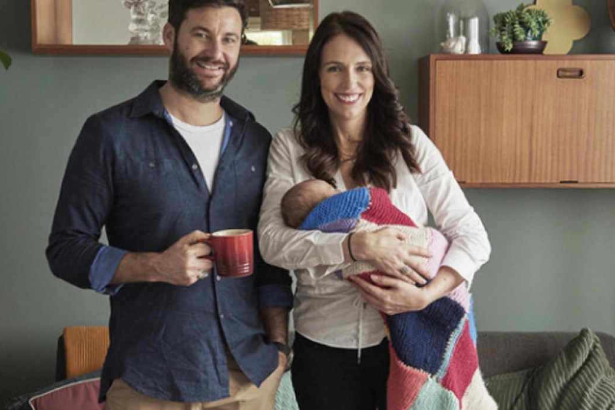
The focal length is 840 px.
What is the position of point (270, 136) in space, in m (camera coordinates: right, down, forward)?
(-0.09, -0.17, 2.08)

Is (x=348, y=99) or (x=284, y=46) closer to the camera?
(x=348, y=99)

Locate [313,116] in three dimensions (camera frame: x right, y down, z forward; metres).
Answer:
(0.01, -0.21, 2.03)

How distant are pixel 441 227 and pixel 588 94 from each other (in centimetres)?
133

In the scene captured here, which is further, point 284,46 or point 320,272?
point 284,46

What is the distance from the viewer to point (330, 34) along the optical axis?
1.97 m

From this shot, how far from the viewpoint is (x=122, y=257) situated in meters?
1.78

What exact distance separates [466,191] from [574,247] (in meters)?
0.49

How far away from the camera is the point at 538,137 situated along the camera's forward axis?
9.98ft

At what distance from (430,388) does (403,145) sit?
551 millimetres

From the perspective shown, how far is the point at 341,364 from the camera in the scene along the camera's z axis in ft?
6.23

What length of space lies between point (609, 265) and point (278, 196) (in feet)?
6.39

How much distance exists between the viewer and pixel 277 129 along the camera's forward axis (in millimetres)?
3246

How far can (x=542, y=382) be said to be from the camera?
9.33 ft

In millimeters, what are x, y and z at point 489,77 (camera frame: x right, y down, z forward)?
(648, -456, 3012)

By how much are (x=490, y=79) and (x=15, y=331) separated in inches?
80.4

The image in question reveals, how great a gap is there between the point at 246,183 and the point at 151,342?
42cm

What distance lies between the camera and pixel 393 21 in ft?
10.6

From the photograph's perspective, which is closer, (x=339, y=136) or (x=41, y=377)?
(x=339, y=136)

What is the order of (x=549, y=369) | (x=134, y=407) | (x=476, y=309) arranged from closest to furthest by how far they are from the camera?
1. (x=134, y=407)
2. (x=549, y=369)
3. (x=476, y=309)

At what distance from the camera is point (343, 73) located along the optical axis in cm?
194

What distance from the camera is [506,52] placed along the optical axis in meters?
3.07

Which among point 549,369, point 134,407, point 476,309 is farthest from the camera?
point 476,309
